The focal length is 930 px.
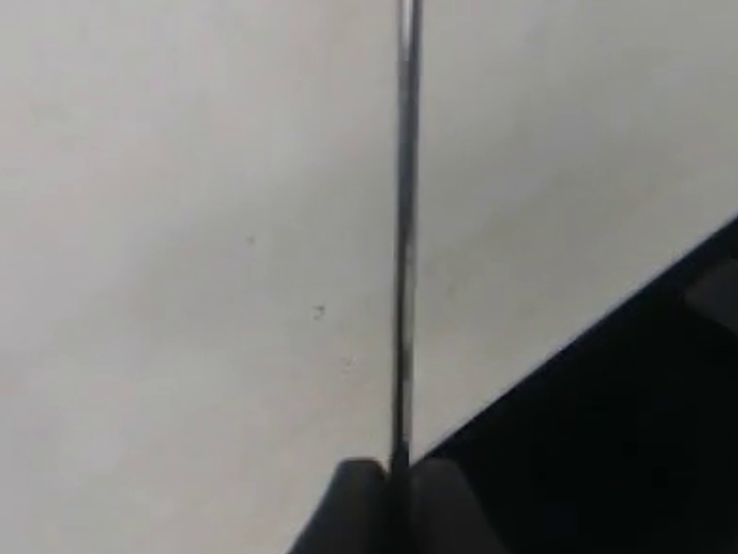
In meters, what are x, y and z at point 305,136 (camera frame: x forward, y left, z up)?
(0.205, 0.014, 0.031)

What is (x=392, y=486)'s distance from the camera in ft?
0.350

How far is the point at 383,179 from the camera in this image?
21.6 centimetres

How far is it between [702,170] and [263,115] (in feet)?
0.445

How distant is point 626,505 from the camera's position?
0.276m

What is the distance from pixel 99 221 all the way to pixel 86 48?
0.033 m

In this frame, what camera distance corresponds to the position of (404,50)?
0.214 meters

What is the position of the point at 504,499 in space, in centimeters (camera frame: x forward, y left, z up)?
(25.1, -3.7, -6.0)

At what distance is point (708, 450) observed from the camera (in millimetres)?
296

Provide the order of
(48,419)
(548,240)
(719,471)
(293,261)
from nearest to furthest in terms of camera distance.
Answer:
(48,419), (293,261), (548,240), (719,471)

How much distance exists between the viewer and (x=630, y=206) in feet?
0.836

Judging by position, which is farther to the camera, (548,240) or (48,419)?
(548,240)

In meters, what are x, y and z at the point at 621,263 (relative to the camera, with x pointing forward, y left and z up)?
(0.255, -0.069, 0.004)

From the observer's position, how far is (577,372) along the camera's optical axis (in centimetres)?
26.0

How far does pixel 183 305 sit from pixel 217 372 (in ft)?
0.055

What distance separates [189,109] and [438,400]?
0.093 metres

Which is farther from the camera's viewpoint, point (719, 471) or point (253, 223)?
point (719, 471)

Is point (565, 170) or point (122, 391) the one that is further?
point (565, 170)

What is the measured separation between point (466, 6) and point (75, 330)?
11.5 centimetres

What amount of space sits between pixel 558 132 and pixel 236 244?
9.1 centimetres

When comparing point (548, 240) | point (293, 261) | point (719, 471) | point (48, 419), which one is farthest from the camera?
point (719, 471)

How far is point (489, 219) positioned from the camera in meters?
0.232

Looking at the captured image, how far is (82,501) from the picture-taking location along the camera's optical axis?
0.625 feet
